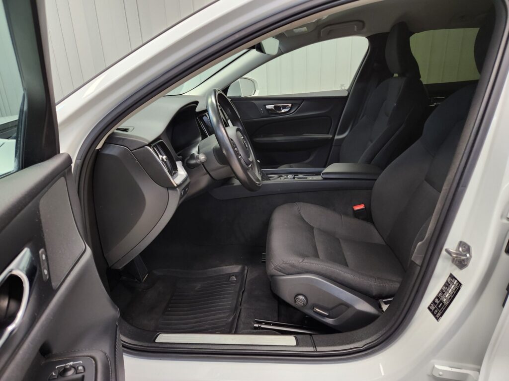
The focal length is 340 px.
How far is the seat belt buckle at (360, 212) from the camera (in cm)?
147.1
